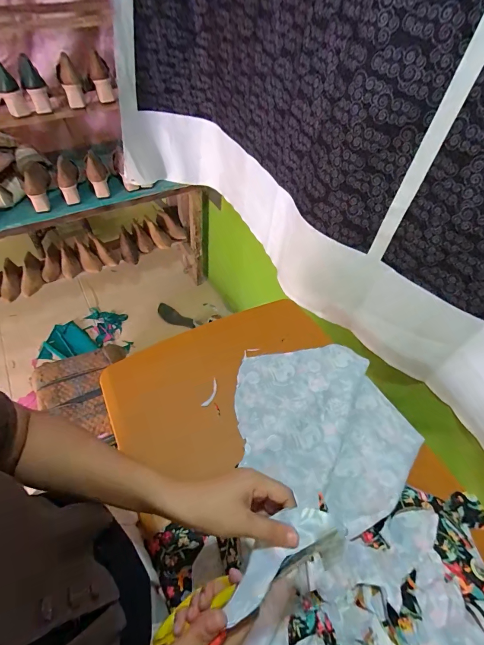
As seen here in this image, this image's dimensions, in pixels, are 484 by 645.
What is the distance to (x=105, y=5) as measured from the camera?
979 mm

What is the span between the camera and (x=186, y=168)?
3.971ft

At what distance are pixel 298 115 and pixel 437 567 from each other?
2.746 feet

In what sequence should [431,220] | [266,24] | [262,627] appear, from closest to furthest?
[262,627] → [431,220] → [266,24]

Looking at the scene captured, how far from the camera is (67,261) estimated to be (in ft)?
4.59

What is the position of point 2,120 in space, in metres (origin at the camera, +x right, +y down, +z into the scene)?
(-0.703, -0.593, 0.927)

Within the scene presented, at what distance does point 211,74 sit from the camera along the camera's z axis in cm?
105.0

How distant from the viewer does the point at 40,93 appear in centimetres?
91.5

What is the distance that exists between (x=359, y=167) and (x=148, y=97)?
79.0 centimetres

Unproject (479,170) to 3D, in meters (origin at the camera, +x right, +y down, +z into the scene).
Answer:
(0.340, -0.217, 0.480)

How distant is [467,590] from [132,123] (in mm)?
1413

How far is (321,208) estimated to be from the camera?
27.83 inches

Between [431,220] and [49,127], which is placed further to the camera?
[49,127]

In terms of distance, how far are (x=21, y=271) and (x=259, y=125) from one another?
112.1 cm

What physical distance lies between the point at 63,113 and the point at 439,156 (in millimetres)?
1032

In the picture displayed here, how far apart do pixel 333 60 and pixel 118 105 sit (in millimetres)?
809

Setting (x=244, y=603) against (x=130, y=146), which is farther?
(x=130, y=146)

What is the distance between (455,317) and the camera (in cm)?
65.7

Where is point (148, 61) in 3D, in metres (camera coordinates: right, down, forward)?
(-0.294, -0.812, 1.002)

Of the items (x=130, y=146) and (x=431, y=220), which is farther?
(x=130, y=146)

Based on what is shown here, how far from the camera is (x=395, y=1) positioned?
1.481ft

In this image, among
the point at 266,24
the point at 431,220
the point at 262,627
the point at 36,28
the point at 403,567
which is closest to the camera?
the point at 262,627

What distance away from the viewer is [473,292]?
581 millimetres
